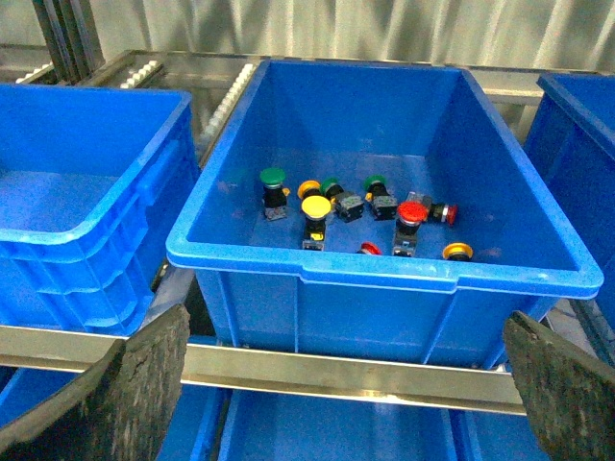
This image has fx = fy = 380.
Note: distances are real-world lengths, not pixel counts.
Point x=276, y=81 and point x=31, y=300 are 51.6 centimetres apart.
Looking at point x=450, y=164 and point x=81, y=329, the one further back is point x=450, y=164.
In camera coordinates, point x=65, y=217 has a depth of 61.0 centimetres.
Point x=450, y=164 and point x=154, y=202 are 48.6 centimetres apart.
